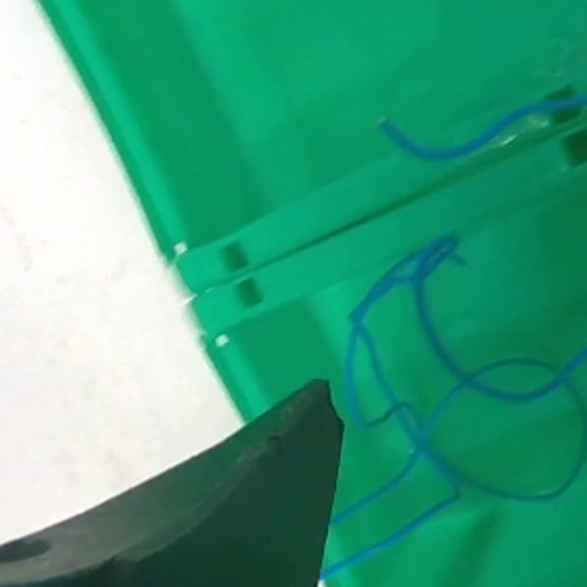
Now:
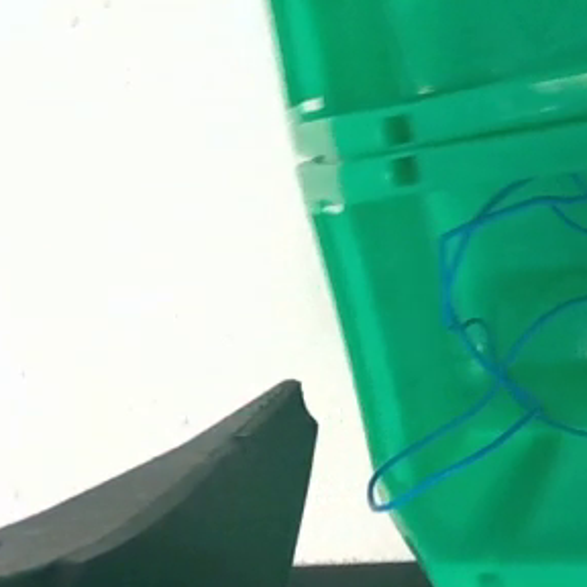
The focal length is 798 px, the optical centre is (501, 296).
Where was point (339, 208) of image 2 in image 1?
[225, 338]
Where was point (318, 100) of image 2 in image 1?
[183, 244]
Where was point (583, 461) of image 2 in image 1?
[522, 528]
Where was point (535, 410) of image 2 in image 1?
[467, 486]
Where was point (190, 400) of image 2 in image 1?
hidden
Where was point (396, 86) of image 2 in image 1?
[260, 210]
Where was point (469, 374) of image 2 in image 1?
[402, 467]
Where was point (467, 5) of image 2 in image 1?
[310, 123]
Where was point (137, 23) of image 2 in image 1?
[24, 210]
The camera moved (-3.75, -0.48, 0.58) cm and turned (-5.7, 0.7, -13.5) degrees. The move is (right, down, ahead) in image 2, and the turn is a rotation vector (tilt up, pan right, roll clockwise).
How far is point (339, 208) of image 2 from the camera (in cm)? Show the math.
In image 1: (225, 338)
Lens distortion: small
Without the rotation = (225, 338) rotated by (5.7, -0.7, 13.5) degrees = (220, 192)
Shift in x = 220 - 339 = -119 px
Pixels from centre = 220 - 501 = -281 px
Depth = (focal length · move right - pixels from centre · move ahead) / shift = (798 · (-3.75) - (-281) · 0.58) / (-119) = (-2992.5 - (-162.98)) / (-119) = -2829.52 / (-119) = 23.8 cm
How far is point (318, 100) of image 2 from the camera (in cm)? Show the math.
In image 1: (183, 244)
Lens distortion: small
Without the rotation = (183, 244) rotated by (5.7, -0.7, 13.5) degrees = (197, 88)
Shift in x = 197 - 318 = -121 px
Pixels from centre = 197 - 501 = -304 px
Depth = (focal length · move right - pixels from centre · move ahead) / shift = (798 · (-3.75) - (-304) · 0.58) / (-121) = (-2992.5 - (-176.32)) / (-121) = -2816.18 / (-121) = 23.3 cm
